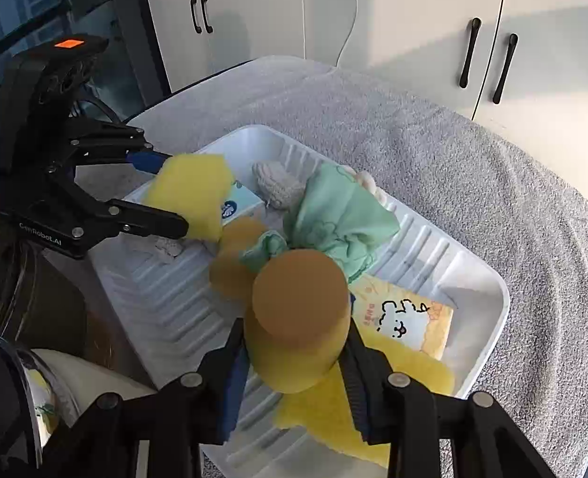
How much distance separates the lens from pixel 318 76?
16.27 inches

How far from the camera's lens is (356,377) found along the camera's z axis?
3.17 inches

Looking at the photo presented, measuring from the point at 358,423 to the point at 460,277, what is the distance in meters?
0.14

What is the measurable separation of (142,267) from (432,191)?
10.24 inches

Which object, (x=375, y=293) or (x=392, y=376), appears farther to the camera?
(x=375, y=293)

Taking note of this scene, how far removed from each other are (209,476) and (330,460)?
7.1 cm

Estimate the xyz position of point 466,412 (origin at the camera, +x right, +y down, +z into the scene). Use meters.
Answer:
(0.050, 0.049, 0.060)

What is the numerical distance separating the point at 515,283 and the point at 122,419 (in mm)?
261

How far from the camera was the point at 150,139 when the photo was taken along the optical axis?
1.071 ft

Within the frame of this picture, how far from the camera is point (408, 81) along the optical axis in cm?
44.0

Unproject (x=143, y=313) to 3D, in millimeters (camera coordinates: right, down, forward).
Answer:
(-105, 51, 178)

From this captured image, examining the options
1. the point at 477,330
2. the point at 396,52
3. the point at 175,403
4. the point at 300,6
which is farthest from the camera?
the point at 300,6

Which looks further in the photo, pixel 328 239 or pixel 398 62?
pixel 398 62

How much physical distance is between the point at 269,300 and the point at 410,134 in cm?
29.3

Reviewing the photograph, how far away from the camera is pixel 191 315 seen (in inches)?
7.16

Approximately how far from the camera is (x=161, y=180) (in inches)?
7.27

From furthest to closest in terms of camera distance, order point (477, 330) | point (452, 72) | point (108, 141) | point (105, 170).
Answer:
point (452, 72), point (105, 170), point (108, 141), point (477, 330)

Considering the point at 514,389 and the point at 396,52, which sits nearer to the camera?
the point at 514,389

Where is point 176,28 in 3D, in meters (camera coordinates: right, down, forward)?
(-0.400, -0.734, 0.741)

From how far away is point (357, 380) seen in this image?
80 millimetres

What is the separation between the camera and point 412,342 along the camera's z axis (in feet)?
0.45

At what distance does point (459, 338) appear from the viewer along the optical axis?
0.506ft

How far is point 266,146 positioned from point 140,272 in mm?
158
